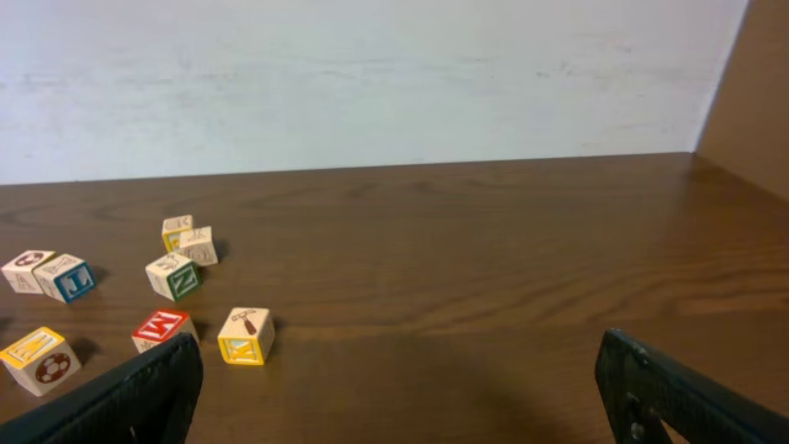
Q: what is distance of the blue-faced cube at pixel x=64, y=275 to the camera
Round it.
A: 35 cm
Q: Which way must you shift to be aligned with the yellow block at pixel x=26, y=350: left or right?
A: left
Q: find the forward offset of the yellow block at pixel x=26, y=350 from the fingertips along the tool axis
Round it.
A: 14 cm
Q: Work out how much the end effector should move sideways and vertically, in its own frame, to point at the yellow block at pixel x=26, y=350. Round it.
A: 25 cm to the left, then 13 cm down
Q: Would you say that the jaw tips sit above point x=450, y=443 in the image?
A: yes
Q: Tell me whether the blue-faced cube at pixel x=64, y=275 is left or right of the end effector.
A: left
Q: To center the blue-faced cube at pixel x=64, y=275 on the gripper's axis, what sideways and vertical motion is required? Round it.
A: 29 cm to the left, then 12 cm down
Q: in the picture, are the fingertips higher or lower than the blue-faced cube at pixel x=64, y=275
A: lower
